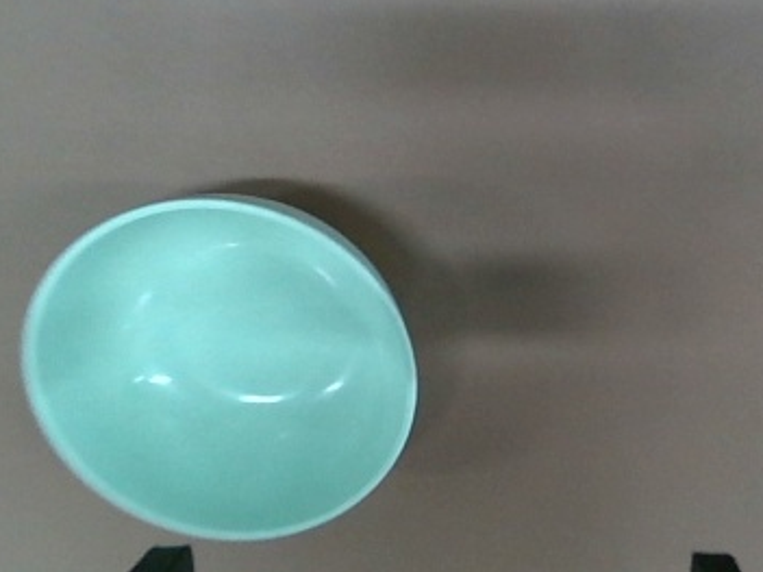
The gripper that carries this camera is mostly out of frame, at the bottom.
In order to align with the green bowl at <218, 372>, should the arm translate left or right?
Left for the green bowl at <218, 372>.
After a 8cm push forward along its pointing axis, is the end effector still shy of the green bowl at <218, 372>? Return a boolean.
true
